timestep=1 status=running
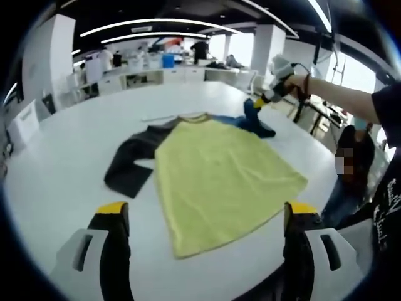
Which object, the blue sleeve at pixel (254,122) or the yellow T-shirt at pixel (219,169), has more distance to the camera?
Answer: blue sleeve
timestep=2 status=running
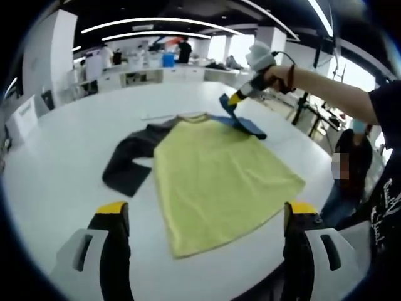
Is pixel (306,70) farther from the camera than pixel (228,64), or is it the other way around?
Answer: pixel (228,64)
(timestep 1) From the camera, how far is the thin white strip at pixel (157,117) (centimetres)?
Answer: 48.6
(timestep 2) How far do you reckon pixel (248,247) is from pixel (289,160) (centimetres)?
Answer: 31.5
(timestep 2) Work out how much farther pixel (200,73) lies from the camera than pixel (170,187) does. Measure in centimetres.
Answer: 202.4
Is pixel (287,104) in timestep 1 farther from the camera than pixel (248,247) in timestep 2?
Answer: Yes
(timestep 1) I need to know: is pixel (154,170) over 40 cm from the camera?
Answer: No
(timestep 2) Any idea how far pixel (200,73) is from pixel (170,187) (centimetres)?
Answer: 252.8
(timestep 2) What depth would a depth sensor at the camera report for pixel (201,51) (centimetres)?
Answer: 516.9
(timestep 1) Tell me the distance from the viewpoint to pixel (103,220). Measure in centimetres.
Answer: 6.4
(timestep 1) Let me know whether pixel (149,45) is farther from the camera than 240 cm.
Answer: Yes
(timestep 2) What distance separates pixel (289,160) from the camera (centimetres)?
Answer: 37.5
